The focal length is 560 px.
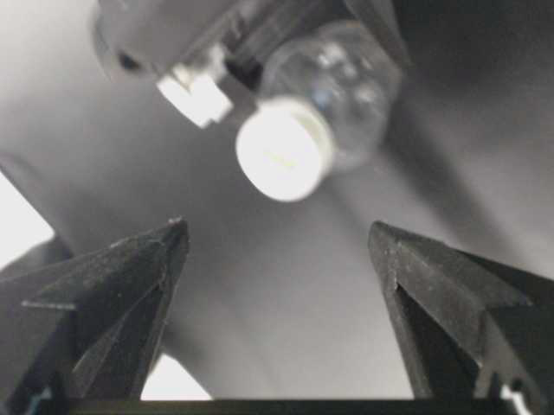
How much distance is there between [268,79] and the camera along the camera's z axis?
0.28 metres

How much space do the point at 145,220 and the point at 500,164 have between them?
0.935 ft

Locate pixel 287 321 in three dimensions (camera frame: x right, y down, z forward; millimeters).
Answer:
(12, 90, 480)

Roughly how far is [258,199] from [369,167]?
0.300ft

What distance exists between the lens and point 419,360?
11.9 cm

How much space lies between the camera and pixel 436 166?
39.4cm

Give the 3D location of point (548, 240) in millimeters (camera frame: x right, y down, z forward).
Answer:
(191, 17, 391)

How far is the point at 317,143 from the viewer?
0.702 ft

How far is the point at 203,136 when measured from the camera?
1.432 feet

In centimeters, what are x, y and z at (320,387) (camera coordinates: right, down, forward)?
(4.2, 15.3, 49.8)

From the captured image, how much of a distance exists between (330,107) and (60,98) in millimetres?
287

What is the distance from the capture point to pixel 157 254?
12.9cm

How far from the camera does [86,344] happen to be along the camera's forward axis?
9.4 centimetres

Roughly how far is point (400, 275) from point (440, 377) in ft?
0.08

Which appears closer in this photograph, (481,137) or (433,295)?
(433,295)

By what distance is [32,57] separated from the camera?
453mm

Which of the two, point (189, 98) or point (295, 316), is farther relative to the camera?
point (295, 316)

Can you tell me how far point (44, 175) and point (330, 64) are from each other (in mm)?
321

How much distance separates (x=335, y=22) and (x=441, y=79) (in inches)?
3.14

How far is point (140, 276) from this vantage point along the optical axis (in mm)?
118

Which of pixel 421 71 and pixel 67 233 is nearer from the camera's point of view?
pixel 421 71

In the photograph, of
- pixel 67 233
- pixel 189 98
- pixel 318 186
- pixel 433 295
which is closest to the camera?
pixel 433 295

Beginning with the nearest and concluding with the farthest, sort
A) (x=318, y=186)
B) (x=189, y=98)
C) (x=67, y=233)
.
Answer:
(x=189, y=98) < (x=318, y=186) < (x=67, y=233)
